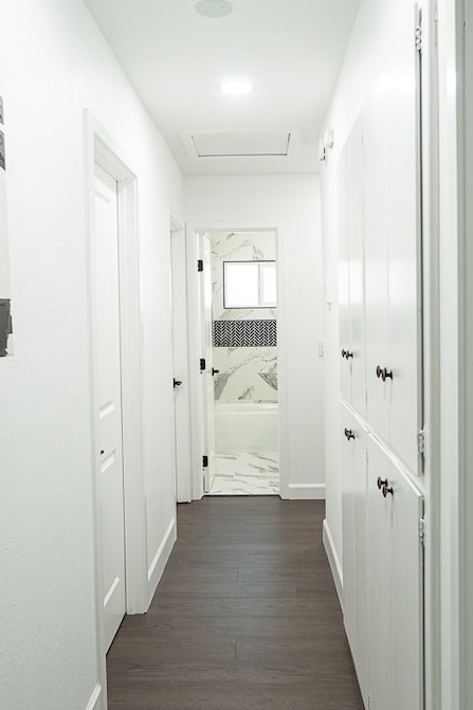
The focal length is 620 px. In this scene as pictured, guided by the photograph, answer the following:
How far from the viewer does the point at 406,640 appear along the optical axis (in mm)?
1458

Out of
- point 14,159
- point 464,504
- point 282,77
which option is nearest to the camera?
point 464,504

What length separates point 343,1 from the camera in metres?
2.15

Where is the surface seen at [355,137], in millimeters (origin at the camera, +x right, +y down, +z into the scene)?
(407, -748, 2086)

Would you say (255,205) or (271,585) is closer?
(271,585)

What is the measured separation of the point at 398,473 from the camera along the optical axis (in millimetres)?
1525

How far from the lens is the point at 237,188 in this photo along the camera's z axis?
467 centimetres

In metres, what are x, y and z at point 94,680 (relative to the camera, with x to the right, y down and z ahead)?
(-0.48, 1.11, 2.15)

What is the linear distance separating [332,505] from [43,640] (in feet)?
6.72

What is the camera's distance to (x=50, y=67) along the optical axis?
5.81ft

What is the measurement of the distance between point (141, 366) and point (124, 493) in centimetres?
60

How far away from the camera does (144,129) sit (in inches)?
125

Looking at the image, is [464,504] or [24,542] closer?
[464,504]

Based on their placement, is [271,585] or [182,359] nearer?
[271,585]

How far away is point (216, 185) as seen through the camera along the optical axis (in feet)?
15.4

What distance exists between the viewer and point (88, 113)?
2.10 meters

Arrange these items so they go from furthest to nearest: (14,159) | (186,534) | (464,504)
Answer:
(186,534)
(14,159)
(464,504)

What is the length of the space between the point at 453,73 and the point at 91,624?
6.41 feet

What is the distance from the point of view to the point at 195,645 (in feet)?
8.84

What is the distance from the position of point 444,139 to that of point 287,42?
5.32 ft

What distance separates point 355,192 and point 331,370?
1.41 m

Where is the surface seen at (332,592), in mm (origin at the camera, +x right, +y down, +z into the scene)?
(494, 1210, 3181)

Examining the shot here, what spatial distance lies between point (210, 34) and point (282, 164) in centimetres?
209
